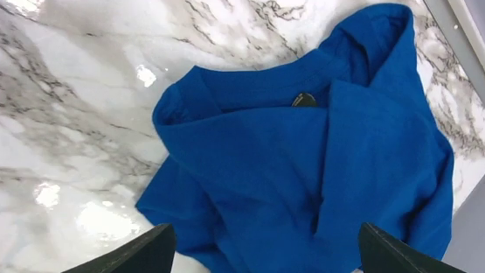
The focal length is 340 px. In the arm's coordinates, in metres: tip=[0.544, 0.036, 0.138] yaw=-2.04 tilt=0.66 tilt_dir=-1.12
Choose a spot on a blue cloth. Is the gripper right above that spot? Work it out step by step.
Blue cloth: pixel (266, 187)
Going straight down, the gripper lands at: (219, 181)
Offset right in the picture ≈ 0.030 m
Offset up in the picture ≈ -0.008 m
Picture right, in the arm's axes = (cos(yaw), sin(yaw)) = (cos(-2.04), sin(-2.04)) = (-0.452, -0.892)
Picture up, in the arm's axes = (-sin(yaw), cos(yaw)) = (0.892, -0.452)
Move = offset right * picture right + offset up * picture up = 0.030 * (-0.452, -0.892) + (-0.008) * (0.892, -0.452) = (-0.021, -0.023) m
Target = tip + move = (0.544, 0.036) + (-0.021, -0.023) = (0.523, 0.013) m
Distance to move = sqrt((-0.021)^2 + (-0.023)^2) = 0.031 m
Lined up (within 0.02 m)? 0.031 >= 0.02, so no
